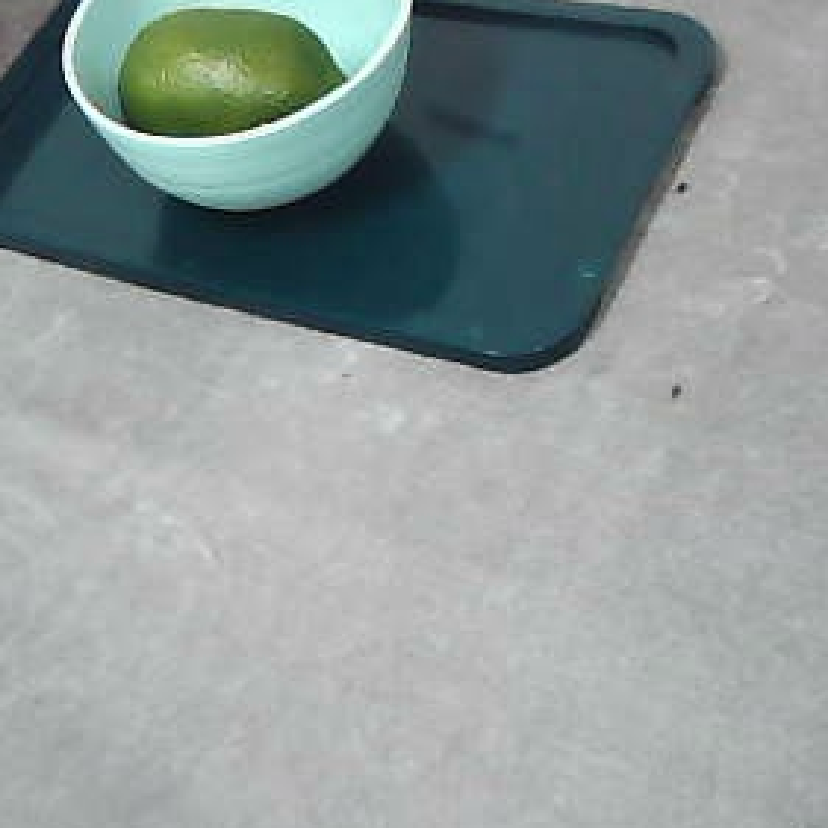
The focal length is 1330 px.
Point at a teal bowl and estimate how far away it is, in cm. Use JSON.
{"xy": [302, 160], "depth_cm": 43.1}
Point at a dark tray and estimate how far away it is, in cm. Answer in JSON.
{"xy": [567, 184], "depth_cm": 44.9}
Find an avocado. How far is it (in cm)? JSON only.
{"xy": [234, 72], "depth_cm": 44.2}
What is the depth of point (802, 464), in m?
0.38
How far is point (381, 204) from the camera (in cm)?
46.5
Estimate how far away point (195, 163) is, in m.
0.43
